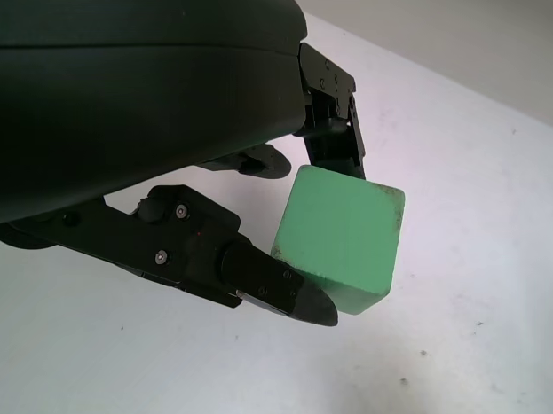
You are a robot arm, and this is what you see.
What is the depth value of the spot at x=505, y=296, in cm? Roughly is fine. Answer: Approximately 25 centimeters.
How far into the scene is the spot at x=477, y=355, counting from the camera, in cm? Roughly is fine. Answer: The depth is 21 centimeters.
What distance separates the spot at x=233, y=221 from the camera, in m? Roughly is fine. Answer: The depth is 0.10 meters.
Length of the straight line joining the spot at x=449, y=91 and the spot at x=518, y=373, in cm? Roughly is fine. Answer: Close to 36 centimeters.
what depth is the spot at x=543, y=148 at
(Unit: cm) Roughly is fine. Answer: About 43 centimeters.
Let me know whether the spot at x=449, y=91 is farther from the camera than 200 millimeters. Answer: yes
